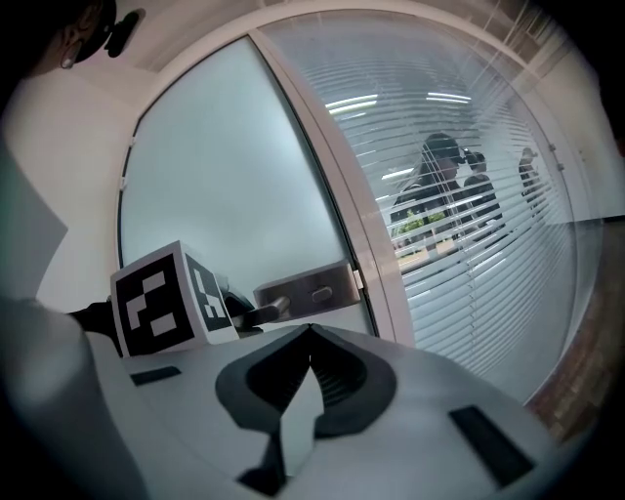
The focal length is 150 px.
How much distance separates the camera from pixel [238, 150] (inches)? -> Roughly 11.1 inches.
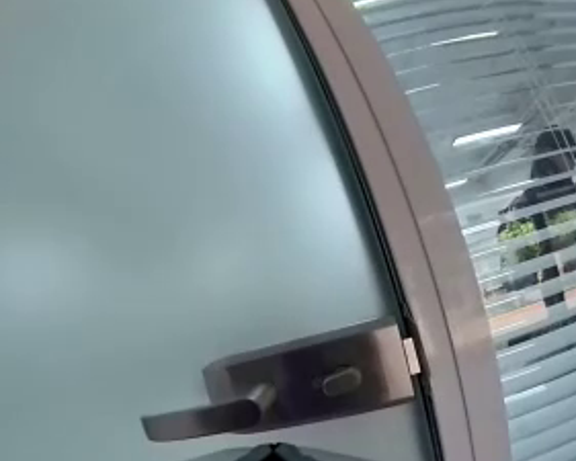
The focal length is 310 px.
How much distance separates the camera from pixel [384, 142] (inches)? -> Roughly 9.7 inches.
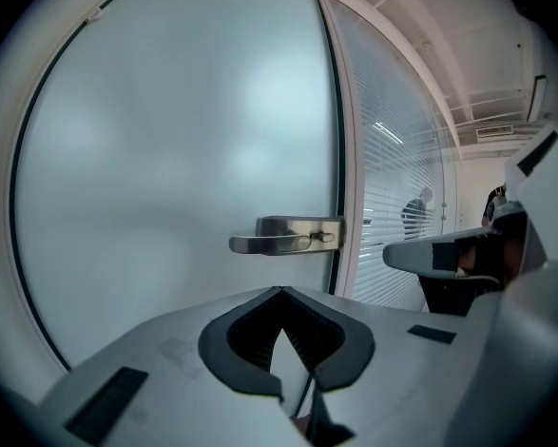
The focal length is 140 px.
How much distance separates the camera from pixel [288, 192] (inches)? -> Roughly 10.8 inches.
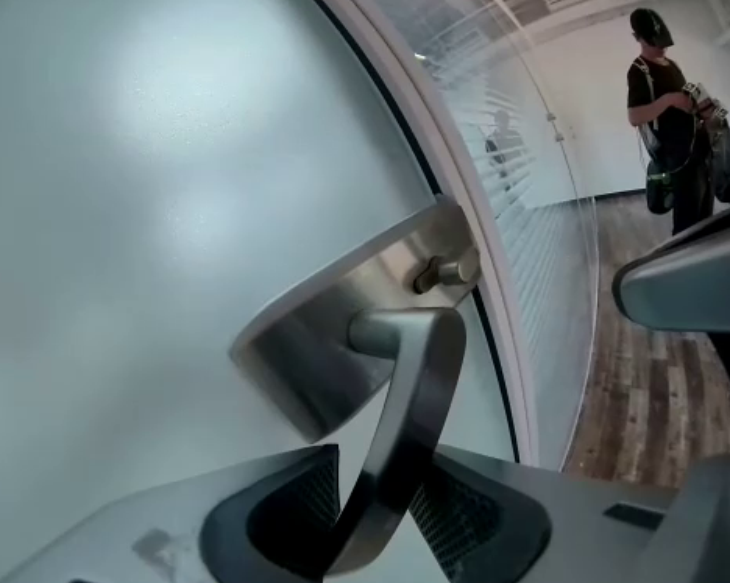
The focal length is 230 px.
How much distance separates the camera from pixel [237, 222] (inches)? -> Roughly 4.7 inches.
